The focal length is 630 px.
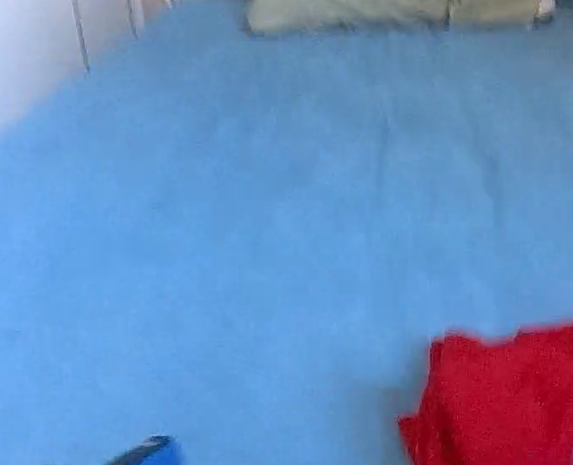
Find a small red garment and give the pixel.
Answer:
[561,403]

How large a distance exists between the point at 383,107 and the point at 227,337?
48.5cm

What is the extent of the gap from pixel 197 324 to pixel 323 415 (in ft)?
0.45

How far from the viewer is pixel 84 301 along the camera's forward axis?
0.50 m

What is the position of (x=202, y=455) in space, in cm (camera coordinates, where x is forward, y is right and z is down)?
(34.4, -5.1, 12.7)

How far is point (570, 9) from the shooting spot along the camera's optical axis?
4.324ft

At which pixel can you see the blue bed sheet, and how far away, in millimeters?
(260, 238), 559 millimeters

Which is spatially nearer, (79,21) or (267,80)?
(267,80)

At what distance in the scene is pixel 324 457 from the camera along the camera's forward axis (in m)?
0.33

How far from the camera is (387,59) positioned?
1039 mm

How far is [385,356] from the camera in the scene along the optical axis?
1.307ft

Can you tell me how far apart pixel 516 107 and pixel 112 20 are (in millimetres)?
1248

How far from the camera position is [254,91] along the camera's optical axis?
3.064 ft

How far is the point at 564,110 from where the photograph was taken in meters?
0.77

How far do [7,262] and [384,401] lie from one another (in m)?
0.40

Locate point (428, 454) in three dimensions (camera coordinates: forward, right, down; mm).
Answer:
(310, 73, 117)

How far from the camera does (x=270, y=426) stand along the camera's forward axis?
0.36 metres

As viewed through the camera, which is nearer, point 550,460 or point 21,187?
point 550,460

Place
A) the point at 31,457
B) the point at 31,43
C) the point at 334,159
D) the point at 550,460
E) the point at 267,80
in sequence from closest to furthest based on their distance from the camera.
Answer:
the point at 550,460 → the point at 31,457 → the point at 334,159 → the point at 267,80 → the point at 31,43
